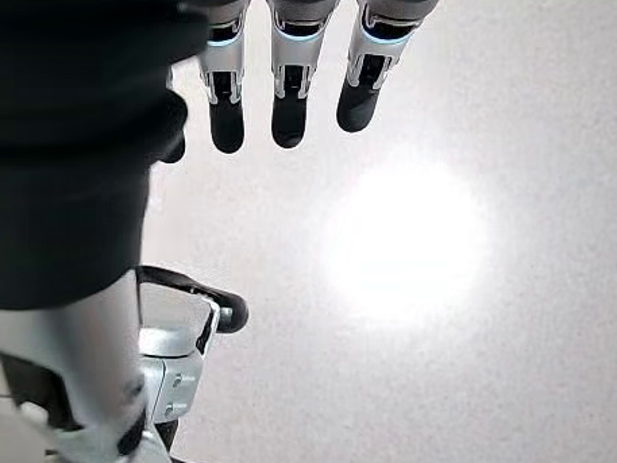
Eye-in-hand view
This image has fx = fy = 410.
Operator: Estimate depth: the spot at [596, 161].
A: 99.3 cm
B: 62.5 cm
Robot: B
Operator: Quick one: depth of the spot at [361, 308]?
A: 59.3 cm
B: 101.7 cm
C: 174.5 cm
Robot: A
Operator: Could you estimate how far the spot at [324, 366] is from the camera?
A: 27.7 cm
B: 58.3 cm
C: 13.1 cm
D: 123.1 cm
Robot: B
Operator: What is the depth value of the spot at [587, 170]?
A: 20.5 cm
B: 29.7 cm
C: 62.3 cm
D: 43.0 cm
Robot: C
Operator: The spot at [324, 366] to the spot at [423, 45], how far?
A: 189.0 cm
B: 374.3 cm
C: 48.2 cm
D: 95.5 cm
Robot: C
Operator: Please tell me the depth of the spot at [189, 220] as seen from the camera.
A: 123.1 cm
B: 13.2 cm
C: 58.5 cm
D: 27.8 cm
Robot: C
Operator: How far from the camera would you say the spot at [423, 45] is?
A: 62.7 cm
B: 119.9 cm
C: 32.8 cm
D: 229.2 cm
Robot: A
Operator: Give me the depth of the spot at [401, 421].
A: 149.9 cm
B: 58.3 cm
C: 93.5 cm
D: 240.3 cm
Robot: B
